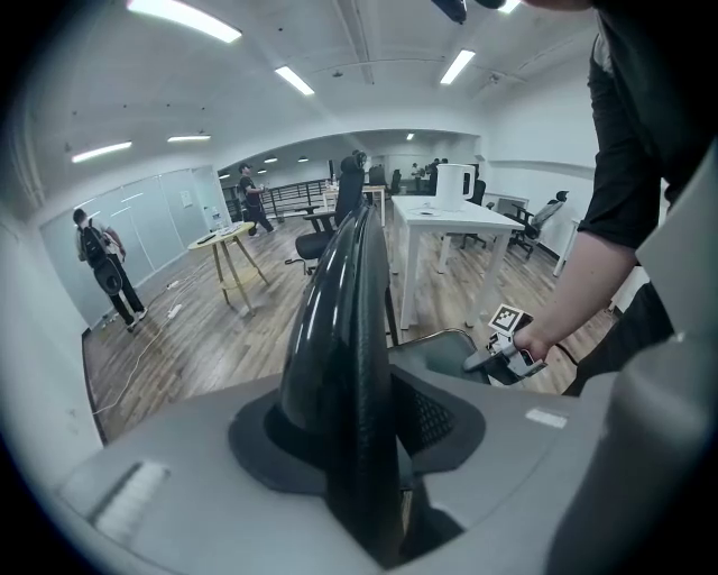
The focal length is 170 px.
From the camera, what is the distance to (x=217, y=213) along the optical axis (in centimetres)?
110.7

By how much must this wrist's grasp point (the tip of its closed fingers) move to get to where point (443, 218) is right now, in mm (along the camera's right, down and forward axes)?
(353, -324, 532)

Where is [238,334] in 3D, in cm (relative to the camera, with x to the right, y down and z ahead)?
(-96.0, 41.4, 117.1)

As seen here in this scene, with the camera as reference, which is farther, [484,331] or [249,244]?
[249,244]

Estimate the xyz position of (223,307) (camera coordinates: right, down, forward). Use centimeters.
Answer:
(-136.9, 25.0, 146.3)

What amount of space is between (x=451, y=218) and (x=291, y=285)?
1.55 metres

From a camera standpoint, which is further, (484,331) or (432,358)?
(484,331)

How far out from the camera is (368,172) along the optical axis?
318.1cm

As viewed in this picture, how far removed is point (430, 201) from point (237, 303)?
1889 millimetres

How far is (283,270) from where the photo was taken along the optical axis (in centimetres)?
201.0

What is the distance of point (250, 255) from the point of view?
2552 millimetres

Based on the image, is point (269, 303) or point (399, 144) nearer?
point (269, 303)

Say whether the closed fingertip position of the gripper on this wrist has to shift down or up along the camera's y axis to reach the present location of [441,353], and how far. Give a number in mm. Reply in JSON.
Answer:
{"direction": "down", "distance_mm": 135}

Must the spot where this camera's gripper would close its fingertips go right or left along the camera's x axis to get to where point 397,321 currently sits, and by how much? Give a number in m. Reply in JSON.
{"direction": "right", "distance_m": 0.281}

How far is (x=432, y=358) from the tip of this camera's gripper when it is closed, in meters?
0.37

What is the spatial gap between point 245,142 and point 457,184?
220.18 inches

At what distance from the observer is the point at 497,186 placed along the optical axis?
2778 mm

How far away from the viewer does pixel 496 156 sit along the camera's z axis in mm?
2486

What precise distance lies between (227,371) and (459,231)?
156.9cm

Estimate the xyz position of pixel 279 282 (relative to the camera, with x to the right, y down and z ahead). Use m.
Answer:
(-0.858, -0.004, 1.775)

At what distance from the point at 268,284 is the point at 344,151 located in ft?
13.94

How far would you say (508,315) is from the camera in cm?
30.3

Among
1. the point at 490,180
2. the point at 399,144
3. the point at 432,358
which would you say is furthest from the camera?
the point at 399,144

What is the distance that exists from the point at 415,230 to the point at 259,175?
18.666 ft

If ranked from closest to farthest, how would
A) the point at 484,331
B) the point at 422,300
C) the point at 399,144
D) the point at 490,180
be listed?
the point at 484,331, the point at 422,300, the point at 490,180, the point at 399,144

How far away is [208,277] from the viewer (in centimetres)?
204.4

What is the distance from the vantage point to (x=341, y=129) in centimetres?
324.4
